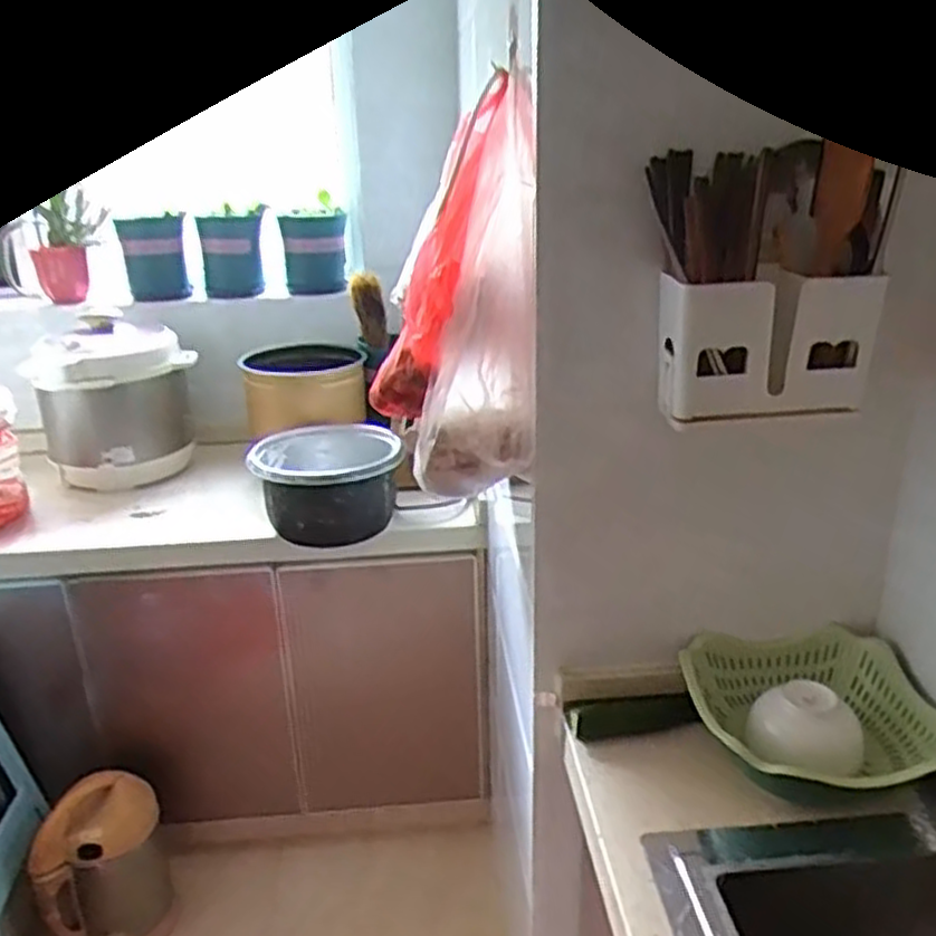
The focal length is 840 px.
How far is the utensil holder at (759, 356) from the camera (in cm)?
83.7
